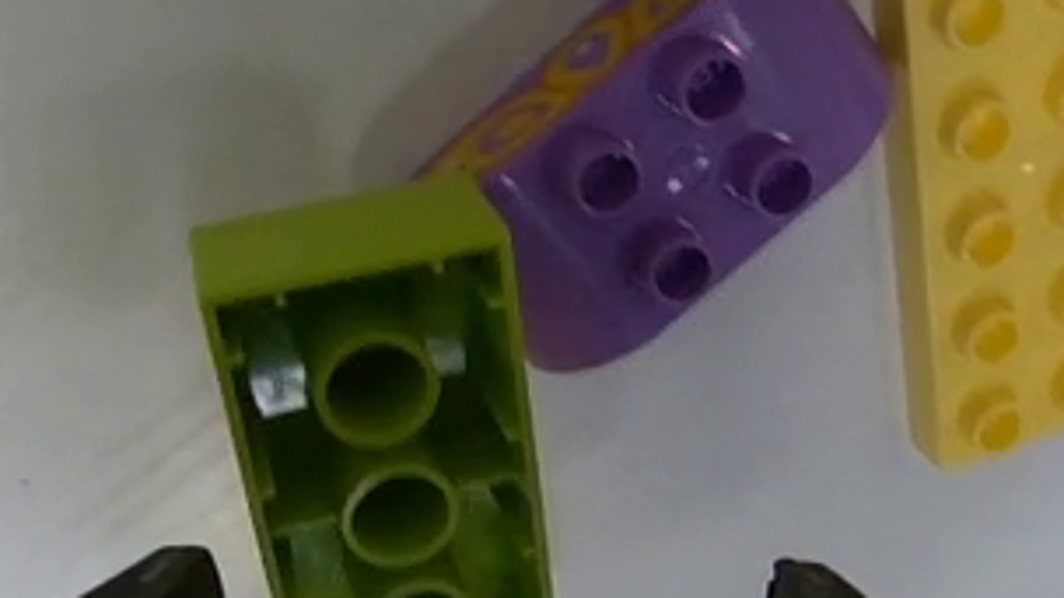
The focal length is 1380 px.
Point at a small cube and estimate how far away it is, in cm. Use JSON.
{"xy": [362, 319], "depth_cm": 14.2}
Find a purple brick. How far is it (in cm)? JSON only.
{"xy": [726, 89], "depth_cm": 16.1}
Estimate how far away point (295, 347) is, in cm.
14.2
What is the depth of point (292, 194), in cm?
17.3
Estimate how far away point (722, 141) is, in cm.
16.5
